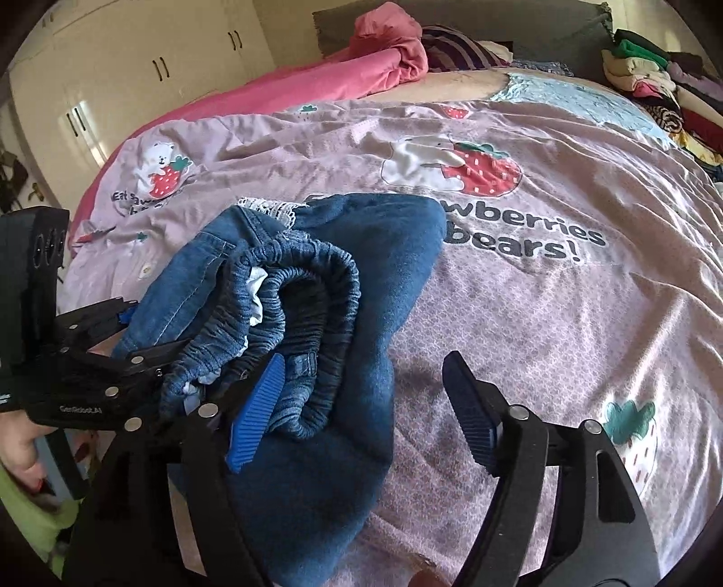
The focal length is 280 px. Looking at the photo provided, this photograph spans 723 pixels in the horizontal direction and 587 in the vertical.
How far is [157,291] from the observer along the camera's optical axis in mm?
149

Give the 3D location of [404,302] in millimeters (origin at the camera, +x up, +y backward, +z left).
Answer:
(-6, -118, -18)

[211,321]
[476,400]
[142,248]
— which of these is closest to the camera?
[476,400]

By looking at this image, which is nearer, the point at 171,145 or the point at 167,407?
the point at 167,407

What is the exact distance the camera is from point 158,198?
1.392 ft

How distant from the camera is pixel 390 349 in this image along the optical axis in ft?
0.448

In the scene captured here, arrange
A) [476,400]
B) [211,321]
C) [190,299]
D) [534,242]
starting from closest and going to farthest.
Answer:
[476,400] → [211,321] → [190,299] → [534,242]

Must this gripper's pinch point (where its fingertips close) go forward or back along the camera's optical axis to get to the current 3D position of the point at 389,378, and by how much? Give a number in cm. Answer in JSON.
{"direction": "back", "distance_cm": 2.5}

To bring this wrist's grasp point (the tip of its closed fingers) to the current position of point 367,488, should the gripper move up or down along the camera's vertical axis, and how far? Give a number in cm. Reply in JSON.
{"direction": "down", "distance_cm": 3.7}

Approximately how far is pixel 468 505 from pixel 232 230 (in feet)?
0.680

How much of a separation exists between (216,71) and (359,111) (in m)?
2.318

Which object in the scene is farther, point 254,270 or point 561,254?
point 561,254

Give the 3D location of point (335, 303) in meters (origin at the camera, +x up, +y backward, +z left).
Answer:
(-0.006, -0.120, 0.011)

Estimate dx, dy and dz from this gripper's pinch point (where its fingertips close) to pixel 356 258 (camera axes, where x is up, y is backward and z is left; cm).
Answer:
(5.1, -0.7, 0.3)

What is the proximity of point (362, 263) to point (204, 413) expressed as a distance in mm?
94

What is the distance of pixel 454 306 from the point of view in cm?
14.7

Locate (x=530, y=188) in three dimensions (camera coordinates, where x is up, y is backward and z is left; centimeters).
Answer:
(8.9, -20.4, -15.2)

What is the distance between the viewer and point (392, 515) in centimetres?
8.1

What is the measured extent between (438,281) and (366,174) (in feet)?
0.512

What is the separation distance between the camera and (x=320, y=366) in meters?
0.110

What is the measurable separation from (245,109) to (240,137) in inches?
6.04

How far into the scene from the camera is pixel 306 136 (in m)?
0.378

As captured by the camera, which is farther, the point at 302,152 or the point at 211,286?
the point at 302,152

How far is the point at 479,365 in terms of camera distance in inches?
4.75

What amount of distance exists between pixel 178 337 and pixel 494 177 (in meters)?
0.274

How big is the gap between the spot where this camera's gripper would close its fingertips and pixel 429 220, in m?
0.087

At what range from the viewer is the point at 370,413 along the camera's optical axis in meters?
0.097
